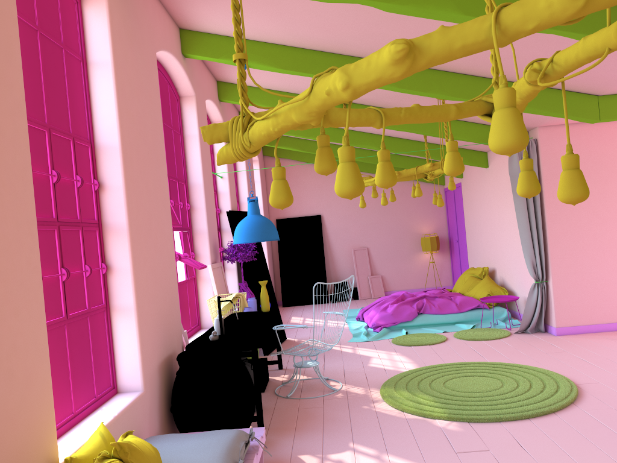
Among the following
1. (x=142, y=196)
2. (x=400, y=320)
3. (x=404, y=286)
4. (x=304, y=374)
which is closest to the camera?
(x=142, y=196)

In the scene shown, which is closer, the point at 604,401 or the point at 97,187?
the point at 97,187

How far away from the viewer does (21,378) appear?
93.6 inches

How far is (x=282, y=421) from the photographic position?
5.02 metres

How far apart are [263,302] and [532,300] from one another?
12.9 feet

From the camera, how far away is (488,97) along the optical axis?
2.59 meters

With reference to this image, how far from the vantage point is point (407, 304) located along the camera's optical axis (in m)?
9.16

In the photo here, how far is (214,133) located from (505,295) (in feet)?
25.4

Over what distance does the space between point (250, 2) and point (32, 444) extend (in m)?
4.01

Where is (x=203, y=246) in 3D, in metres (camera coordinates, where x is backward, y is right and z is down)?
(-6.45, -1.27, 0.11)

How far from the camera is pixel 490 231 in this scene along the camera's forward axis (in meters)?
10.0

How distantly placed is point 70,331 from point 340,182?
2.34m

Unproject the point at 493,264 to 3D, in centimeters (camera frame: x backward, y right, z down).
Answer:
(-1002, 347, 50)

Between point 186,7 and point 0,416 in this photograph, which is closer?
point 0,416

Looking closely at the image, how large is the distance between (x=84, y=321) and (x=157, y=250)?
1.07 meters

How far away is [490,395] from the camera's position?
5057 mm

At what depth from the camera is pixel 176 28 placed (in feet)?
19.0

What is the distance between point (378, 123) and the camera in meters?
2.41

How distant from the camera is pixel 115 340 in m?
3.87

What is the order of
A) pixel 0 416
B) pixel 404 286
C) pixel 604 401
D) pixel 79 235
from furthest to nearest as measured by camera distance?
pixel 404 286
pixel 604 401
pixel 79 235
pixel 0 416

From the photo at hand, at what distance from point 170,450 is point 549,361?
15.5 feet

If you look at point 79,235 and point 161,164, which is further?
point 161,164

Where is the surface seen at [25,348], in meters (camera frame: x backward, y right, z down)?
(-2.43, -1.29, 0.50)
